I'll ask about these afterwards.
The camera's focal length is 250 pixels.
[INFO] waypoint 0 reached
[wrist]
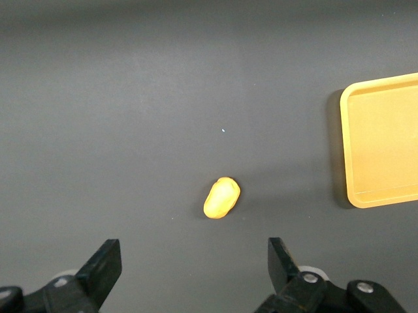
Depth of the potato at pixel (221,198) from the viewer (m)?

0.505m

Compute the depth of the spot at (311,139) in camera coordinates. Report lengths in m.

0.541m

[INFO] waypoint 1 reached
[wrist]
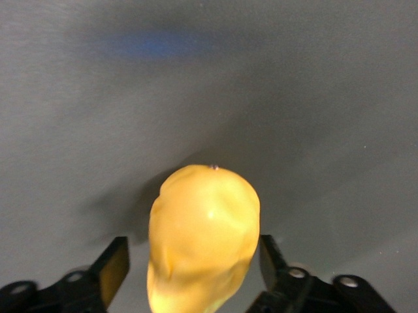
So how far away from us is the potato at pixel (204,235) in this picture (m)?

0.115m

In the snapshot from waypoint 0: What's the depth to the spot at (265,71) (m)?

0.520m

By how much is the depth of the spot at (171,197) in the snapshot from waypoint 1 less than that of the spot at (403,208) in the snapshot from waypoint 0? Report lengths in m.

0.442m

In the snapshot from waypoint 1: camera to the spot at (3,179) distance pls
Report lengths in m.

0.125m

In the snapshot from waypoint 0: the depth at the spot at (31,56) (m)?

0.512m

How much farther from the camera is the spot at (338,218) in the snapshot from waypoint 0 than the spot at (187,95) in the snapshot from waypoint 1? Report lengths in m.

0.443m

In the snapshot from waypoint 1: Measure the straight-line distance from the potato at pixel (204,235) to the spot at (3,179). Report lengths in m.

0.104m

